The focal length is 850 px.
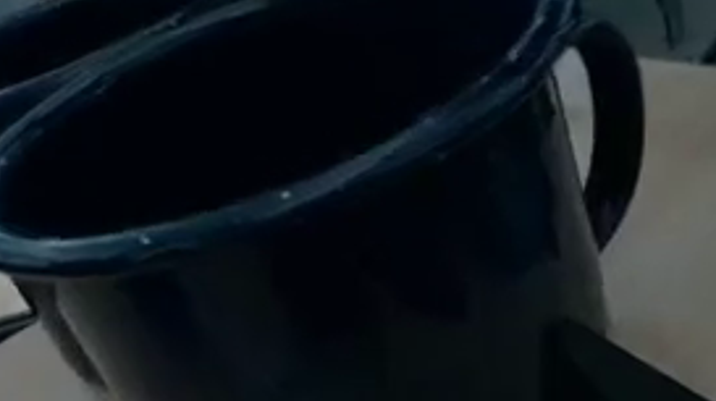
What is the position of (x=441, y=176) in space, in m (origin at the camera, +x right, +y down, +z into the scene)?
(0.010, -0.003, 0.104)

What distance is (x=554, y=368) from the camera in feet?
0.318

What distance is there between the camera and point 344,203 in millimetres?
100

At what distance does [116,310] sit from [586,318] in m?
0.071

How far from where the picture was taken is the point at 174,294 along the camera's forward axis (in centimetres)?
10.5

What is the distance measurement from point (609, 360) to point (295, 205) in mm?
39

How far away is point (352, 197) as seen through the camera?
0.100 m

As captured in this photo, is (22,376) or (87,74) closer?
(87,74)

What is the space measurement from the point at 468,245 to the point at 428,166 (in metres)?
0.013

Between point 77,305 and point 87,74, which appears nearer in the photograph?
point 77,305

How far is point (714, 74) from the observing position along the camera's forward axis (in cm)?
27.2

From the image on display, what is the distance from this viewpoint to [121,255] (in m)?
0.103

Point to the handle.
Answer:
(612,134)

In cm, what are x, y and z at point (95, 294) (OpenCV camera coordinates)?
(-3.3, 1.2, 10.9)

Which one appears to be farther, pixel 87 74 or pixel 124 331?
pixel 87 74

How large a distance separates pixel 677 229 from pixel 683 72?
9.0 cm

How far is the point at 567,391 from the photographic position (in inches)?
3.62

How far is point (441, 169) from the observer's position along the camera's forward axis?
104 mm
